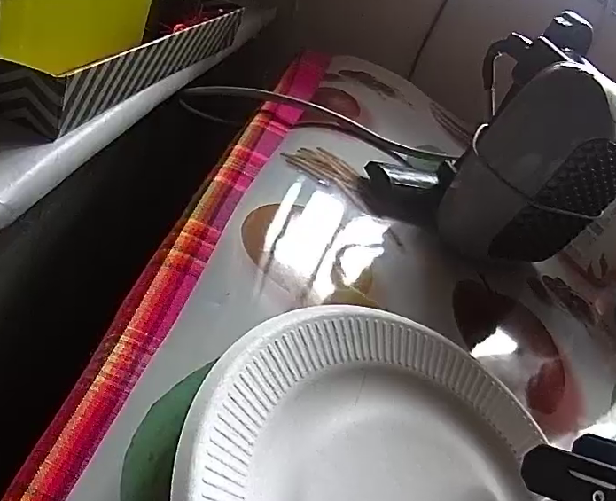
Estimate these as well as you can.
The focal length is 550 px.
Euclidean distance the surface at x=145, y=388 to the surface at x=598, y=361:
286 mm.
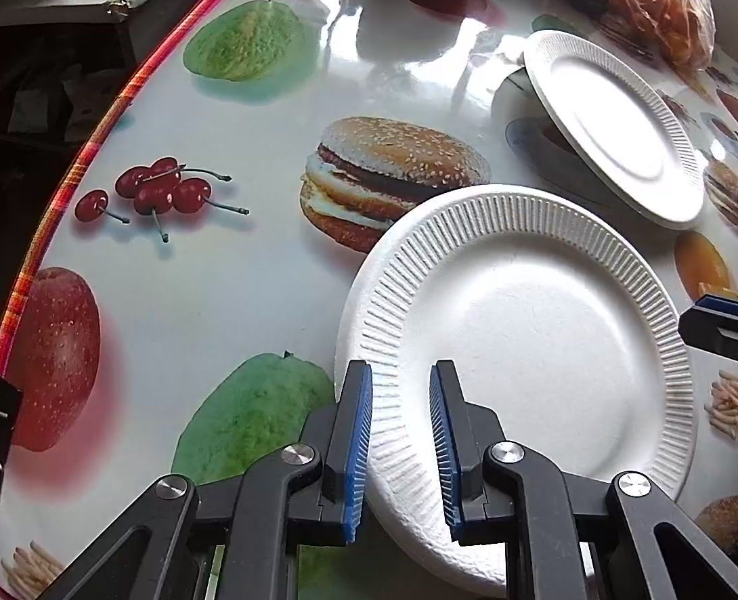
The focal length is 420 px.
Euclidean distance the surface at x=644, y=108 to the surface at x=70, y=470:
430 mm.
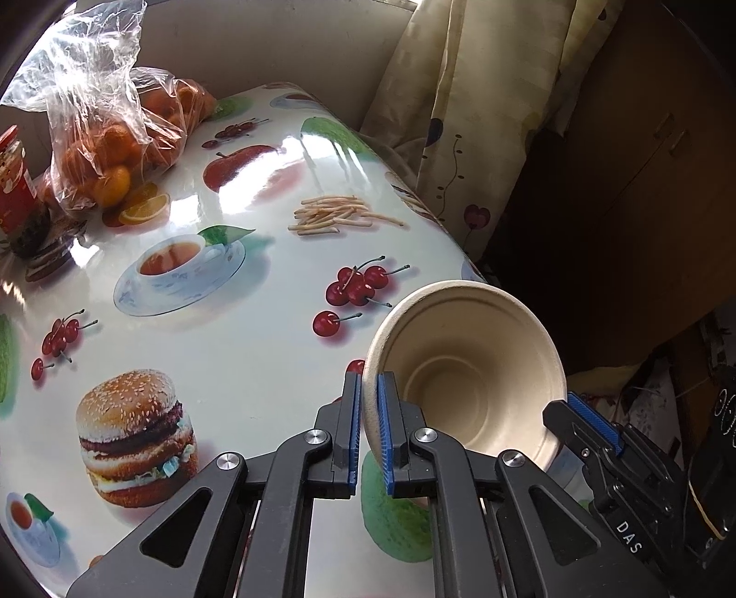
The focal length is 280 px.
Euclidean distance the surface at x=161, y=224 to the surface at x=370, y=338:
196 mm.
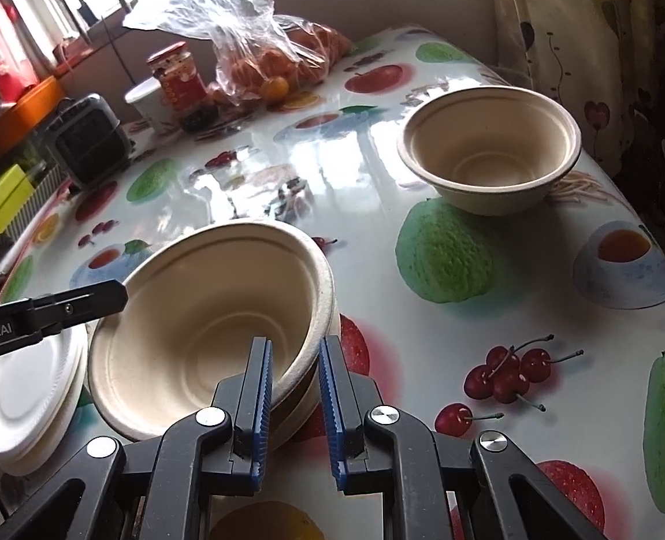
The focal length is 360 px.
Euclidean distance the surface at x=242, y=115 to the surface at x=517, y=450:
507 mm.
